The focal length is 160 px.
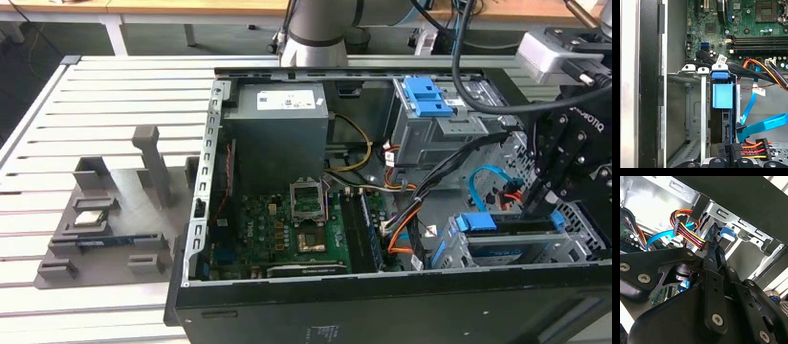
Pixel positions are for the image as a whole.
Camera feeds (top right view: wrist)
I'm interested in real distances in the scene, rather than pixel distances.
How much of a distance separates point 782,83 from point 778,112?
9.4 centimetres

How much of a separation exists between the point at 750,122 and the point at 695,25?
0.738 ft

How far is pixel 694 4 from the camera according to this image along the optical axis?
326 millimetres

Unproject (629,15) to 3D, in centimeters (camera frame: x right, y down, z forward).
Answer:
(-16.5, -15.4, 37.3)

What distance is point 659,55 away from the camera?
0.556 ft

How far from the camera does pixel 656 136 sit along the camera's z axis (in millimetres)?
163

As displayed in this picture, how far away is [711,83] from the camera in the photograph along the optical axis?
0.175 m

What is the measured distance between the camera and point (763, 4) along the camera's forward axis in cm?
30.3

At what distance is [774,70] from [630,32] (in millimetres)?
316

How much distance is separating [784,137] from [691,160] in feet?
0.659

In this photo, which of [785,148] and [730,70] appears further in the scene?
[785,148]

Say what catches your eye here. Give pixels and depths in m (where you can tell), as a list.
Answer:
- green motherboard (766,28): 0.300 m
- loose blue data cable (766,124)
- blue-framed silver hard disk (722,112): 0.172 m

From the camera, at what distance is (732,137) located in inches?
6.73

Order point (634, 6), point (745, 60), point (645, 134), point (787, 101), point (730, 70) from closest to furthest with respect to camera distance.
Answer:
1. point (645, 134)
2. point (730, 70)
3. point (745, 60)
4. point (787, 101)
5. point (634, 6)

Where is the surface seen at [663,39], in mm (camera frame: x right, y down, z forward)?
(-42, -47, 172)

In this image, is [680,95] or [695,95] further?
[695,95]

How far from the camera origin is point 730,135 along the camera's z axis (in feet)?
0.559

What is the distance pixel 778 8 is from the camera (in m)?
0.298
